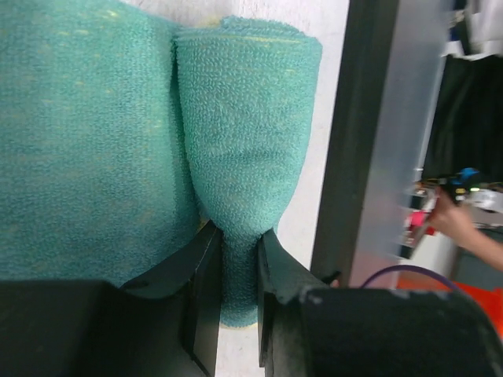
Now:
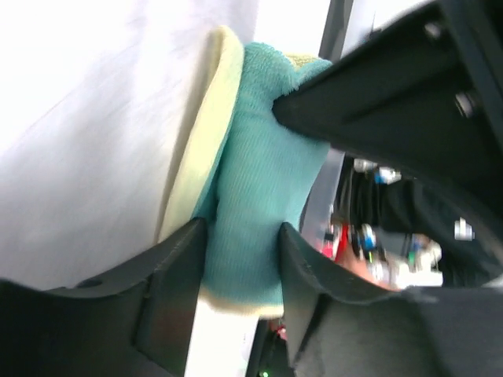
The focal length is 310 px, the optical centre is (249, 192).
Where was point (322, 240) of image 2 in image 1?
[407, 207]
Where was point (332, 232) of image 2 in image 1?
[420, 195]
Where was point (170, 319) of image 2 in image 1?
on the gripper
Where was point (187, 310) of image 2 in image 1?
on the gripper
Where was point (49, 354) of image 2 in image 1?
on the gripper
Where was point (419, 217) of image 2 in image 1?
out of view
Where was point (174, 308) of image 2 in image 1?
on the gripper
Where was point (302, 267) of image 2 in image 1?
on the gripper
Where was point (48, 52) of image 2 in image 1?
out of view
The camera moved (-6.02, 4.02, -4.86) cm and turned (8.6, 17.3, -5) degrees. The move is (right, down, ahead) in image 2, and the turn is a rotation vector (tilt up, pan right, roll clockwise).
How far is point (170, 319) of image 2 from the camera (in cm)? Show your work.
In image 1: it moves with the camera, so can't triangulate
Depth ~ 9.4 cm
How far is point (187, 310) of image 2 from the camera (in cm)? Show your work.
In image 1: it moves with the camera, so can't triangulate
Depth ~ 11.8 cm
